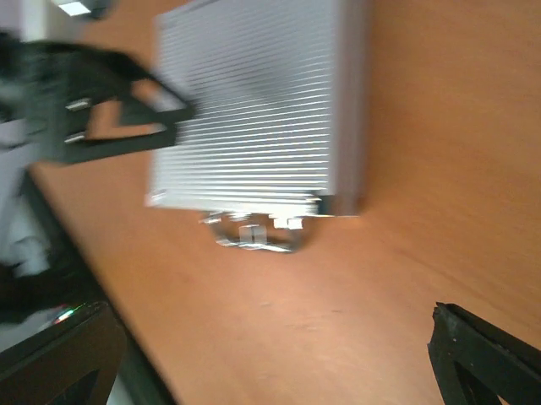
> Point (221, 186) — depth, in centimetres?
29.2
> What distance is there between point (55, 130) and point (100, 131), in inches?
13.6
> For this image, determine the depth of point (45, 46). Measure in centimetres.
20.4
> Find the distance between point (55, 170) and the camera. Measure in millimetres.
593
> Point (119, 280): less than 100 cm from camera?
yes
